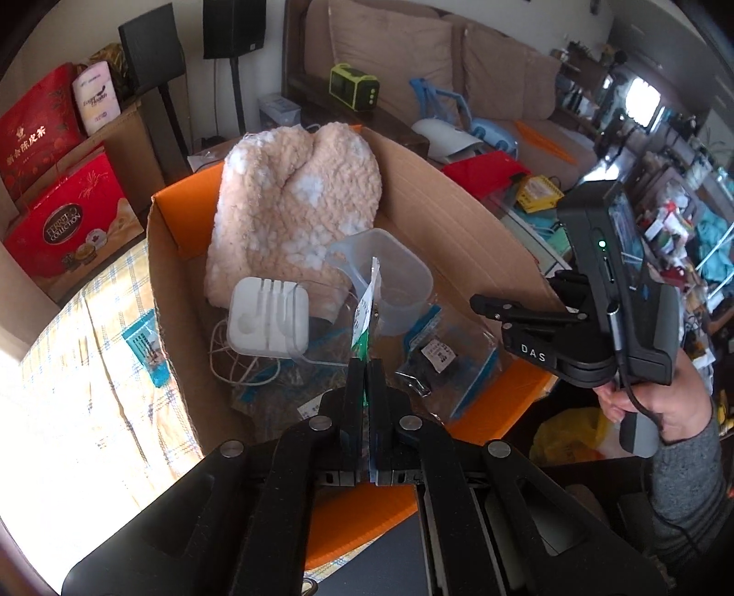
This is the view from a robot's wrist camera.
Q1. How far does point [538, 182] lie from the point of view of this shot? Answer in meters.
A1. ~0.600m

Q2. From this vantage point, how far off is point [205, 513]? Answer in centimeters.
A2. ~4.1cm

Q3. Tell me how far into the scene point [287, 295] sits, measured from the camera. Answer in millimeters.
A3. ~209mm

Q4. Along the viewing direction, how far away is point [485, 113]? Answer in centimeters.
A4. ~105.6cm

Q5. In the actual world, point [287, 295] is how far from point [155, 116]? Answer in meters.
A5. ~0.884m

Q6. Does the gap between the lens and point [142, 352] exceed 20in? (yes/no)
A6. No

